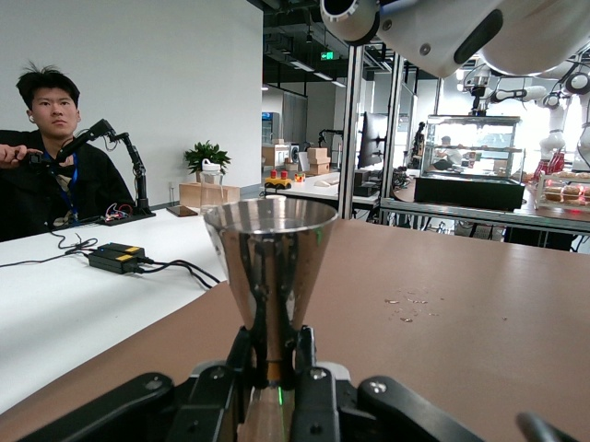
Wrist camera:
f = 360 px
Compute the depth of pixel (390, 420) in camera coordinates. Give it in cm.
About 9.8 centimeters
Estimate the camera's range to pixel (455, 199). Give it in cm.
About 173.4 centimeters
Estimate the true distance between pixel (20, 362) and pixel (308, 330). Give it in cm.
About 49.6 centimeters
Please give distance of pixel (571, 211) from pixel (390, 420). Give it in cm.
About 205.9 centimeters
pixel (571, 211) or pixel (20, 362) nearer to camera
Pixel (20, 362)
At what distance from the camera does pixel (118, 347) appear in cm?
About 49.7 centimeters
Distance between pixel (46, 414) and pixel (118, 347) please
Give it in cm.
About 12.7 centimeters
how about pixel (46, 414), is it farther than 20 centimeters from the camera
Yes
